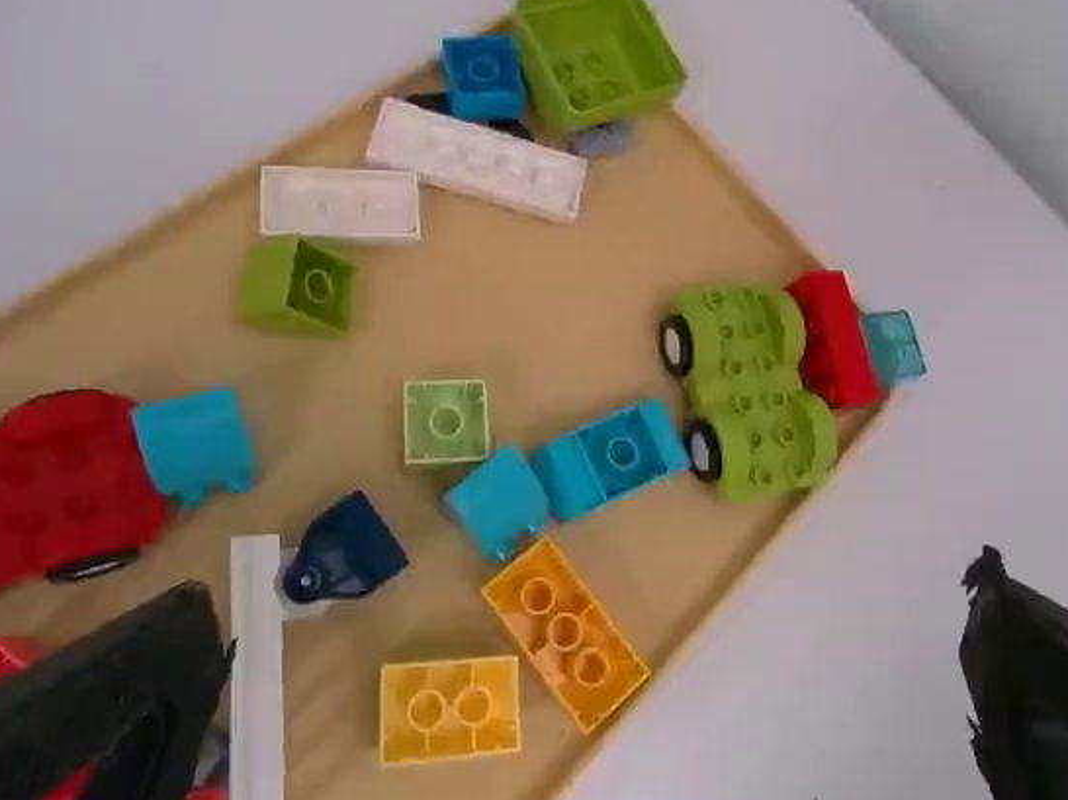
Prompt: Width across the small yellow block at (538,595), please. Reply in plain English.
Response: That'd be about 32 millimetres.

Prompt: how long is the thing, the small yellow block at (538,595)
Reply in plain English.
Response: Looks like 65 millimetres.

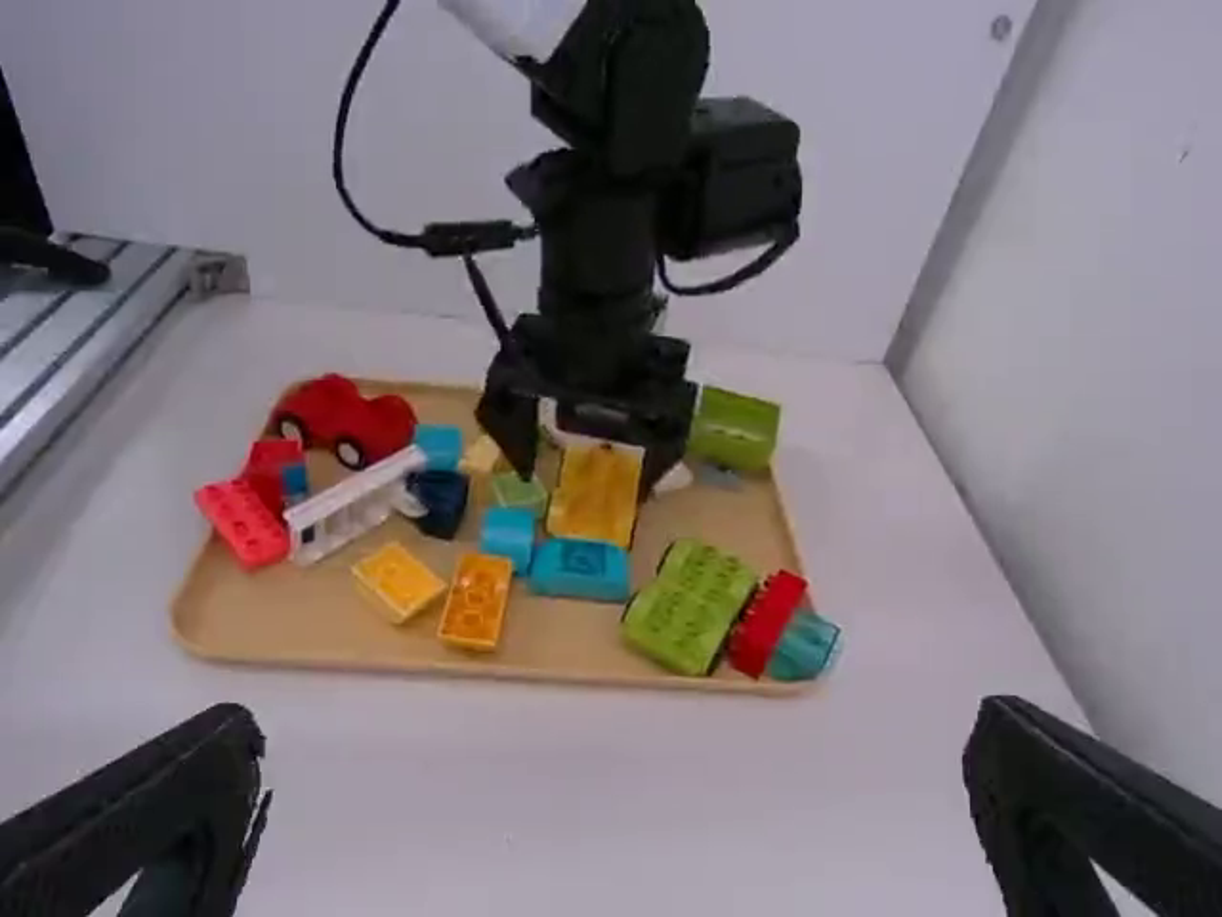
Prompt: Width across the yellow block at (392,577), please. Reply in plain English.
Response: That'd be about 35 millimetres.

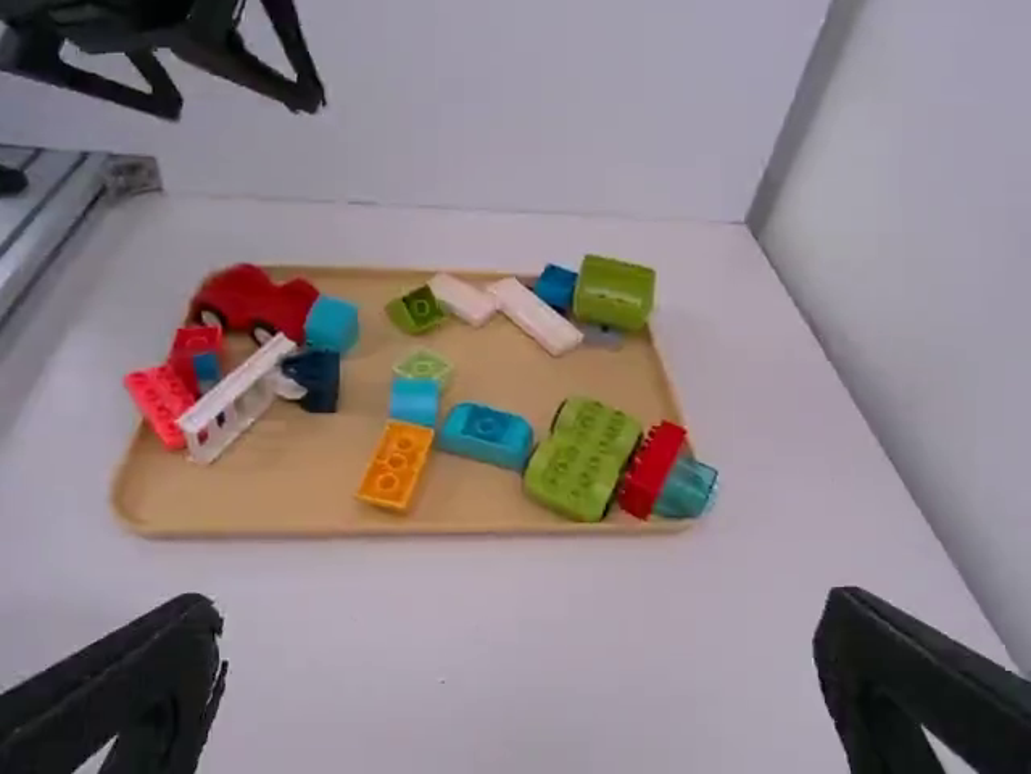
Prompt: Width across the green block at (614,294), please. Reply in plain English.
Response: That'd be about 64 millimetres.

